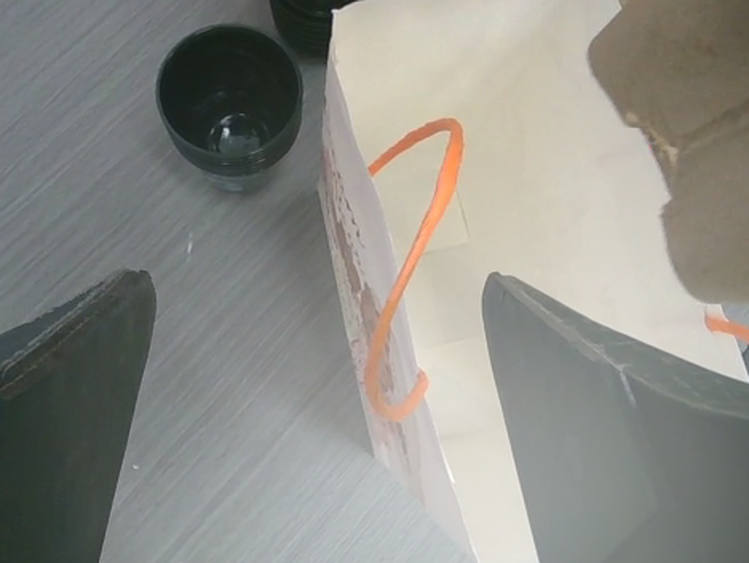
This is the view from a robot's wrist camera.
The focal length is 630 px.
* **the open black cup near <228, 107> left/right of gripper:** left
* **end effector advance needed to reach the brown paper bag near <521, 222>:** 0.16 m
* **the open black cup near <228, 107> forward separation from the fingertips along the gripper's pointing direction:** 0.27 m
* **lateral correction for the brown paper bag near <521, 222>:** 0.12 m to the right
